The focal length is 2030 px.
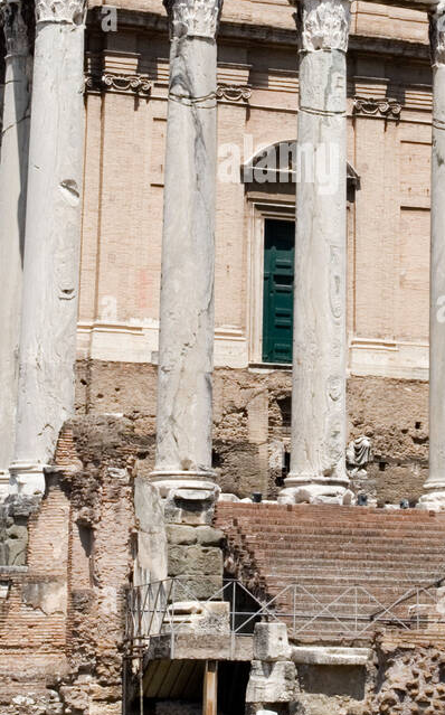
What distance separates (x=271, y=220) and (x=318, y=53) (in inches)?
191

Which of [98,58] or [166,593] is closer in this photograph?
[166,593]

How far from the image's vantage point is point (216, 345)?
35.1 metres

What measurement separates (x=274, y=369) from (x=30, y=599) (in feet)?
30.4

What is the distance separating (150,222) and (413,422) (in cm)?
582

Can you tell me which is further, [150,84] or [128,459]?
[150,84]

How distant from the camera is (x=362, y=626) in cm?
2549

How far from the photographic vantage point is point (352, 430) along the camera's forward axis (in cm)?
3528

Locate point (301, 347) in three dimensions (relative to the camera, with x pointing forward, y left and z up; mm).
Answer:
(30917, -1198, 153)

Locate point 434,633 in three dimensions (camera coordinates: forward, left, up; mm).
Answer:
(24412, -2525, -3282)

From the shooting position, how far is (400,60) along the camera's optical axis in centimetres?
3720

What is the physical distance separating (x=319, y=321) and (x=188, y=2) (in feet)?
17.7

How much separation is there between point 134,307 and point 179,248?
429 cm

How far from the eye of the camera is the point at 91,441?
27986 millimetres

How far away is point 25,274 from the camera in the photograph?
30.5 metres

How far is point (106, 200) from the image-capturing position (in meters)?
34.7

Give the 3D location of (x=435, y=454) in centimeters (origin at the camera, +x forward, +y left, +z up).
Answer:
(3152, -330, -150)

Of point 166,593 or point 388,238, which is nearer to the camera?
point 166,593

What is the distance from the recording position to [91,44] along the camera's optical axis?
115 ft

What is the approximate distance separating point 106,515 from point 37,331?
3.88 metres

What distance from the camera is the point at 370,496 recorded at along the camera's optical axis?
113ft
